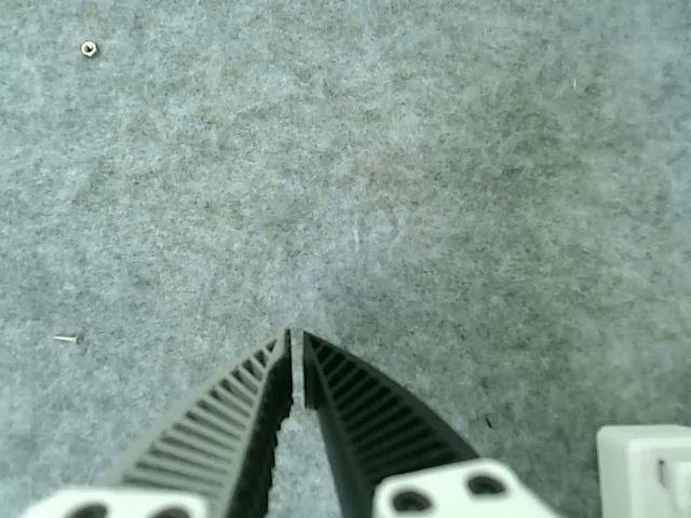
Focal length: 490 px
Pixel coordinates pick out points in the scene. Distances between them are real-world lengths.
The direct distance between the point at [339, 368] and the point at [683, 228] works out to 5.3 in.
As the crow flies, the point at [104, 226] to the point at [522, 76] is 6.3 in.
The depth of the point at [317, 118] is 7.0 in.
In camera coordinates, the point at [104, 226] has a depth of 7.0 in.
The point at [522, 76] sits 6.9 in from the camera.
